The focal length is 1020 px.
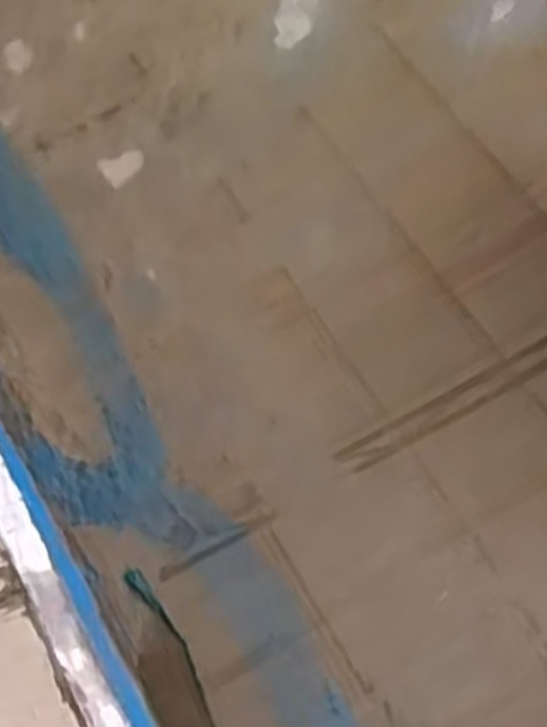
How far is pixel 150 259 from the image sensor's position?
1.56 m

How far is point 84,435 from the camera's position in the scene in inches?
58.51

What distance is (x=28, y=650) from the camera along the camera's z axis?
124.4 centimetres

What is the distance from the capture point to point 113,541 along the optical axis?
139.5cm

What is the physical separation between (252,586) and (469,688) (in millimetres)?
302

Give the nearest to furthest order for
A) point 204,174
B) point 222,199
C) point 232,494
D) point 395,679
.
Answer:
point 395,679 < point 232,494 < point 222,199 < point 204,174

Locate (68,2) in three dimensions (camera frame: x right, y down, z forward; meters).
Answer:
(-0.382, -0.673, 1.900)

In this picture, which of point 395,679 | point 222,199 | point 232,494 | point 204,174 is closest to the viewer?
point 395,679

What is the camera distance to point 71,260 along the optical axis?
1592 mm

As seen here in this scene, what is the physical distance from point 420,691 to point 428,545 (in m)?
0.20

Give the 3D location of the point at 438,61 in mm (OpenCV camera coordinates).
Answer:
(305, -560, 1906)

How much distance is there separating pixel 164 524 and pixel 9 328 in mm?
422

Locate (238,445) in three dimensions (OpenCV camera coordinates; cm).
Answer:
(-5.0, 11.6, 144.2)

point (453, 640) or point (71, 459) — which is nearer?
point (453, 640)

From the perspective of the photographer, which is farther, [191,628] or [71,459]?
[71,459]

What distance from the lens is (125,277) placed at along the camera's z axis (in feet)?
5.09

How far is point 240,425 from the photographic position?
4.775ft

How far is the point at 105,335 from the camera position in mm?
1525

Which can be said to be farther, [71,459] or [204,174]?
[204,174]

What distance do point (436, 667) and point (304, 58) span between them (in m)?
1.14

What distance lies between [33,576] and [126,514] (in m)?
0.16

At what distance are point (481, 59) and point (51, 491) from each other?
110.9 centimetres

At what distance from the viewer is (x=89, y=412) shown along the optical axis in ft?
4.92
